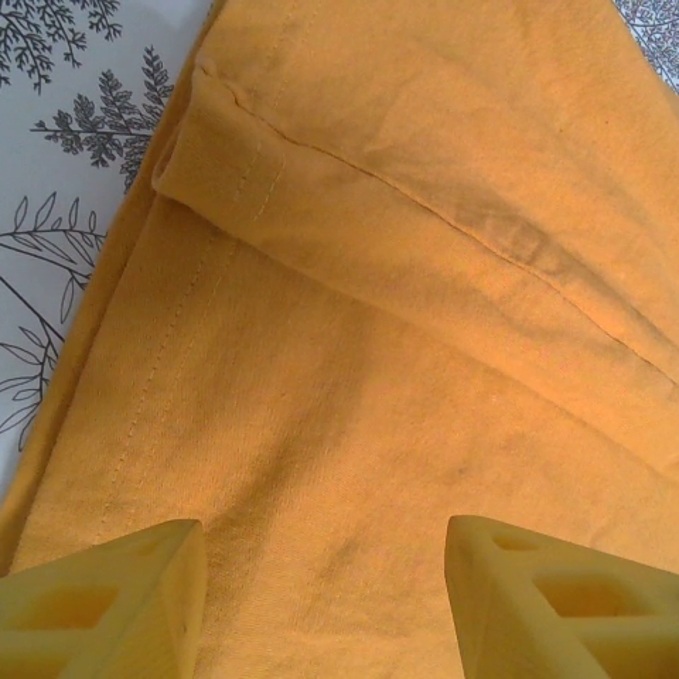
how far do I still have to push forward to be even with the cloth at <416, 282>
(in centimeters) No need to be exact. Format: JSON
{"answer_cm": 8}
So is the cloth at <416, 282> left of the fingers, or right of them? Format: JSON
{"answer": "right"}
